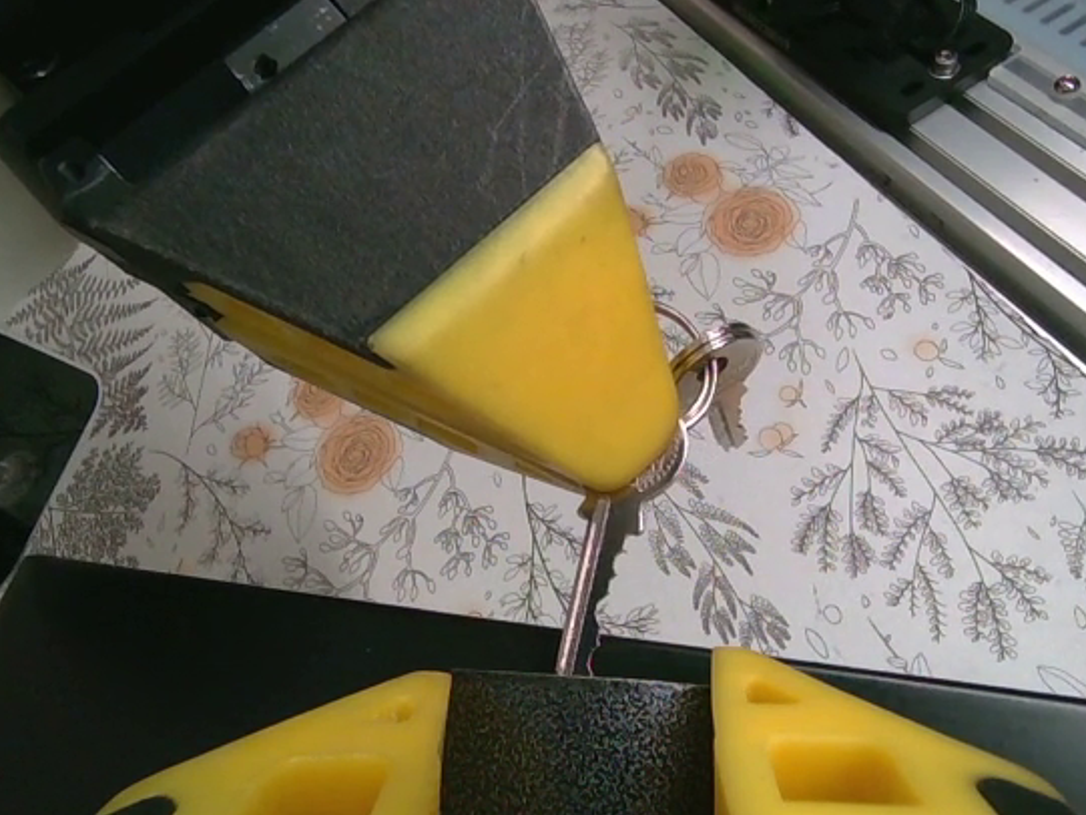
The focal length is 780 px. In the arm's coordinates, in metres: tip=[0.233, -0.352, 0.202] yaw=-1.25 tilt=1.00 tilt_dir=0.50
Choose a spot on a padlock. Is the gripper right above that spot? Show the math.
Padlock: at (581, 785)
Going straight down, the gripper lands at: (571, 701)
Offset right in the picture ≈ 0.003 m
Offset up in the picture ≈ -0.010 m
Picture right, in the arm's axes = (cos(yaw), sin(yaw)) = (cos(-1.25), sin(-1.25)) = (0.315, -0.949)
Picture up, in the arm's axes = (-sin(yaw), cos(yaw)) = (0.949, 0.315)
Move = offset right * picture right + offset up * picture up = 0.003 * (0.315, -0.949) + (-0.010) * (0.949, 0.315) = (-0.009, -0.006) m
Target = tip + move = (0.233, -0.352) + (-0.009, -0.006) = (0.224, -0.358) m
Length of the move = sqrt((-0.009)^2 + (-0.006)^2) = 0.011 m
Lined up (within 0.02 m)? 0.011 < 0.02, so yes
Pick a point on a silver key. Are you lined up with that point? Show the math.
Silver key: at (591, 579)
Going straight down, the gripper lands at: (571, 701)
Offset right in the picture ≈ 0.003 m
Offset up in the picture ≈ 0.014 m
Picture right, in the arm's axes = (cos(yaw), sin(yaw)) = (cos(-1.25), sin(-1.25)) = (0.315, -0.949)
Picture up, in the arm's axes = (-sin(yaw), cos(yaw)) = (0.949, 0.315)
Move = offset right * picture right + offset up * picture up = 0.003 * (0.315, -0.949) + 0.014 * (0.949, 0.315) = (0.014, 0.002) m
Target = tip + move = (0.233, -0.352) + (0.014, 0.002) = (0.247, -0.350) m
Length of the move = sqrt(0.014^2 + 0.002^2) = 0.014 m
Lined up (within 0.02 m)? 0.014 < 0.02, so yes
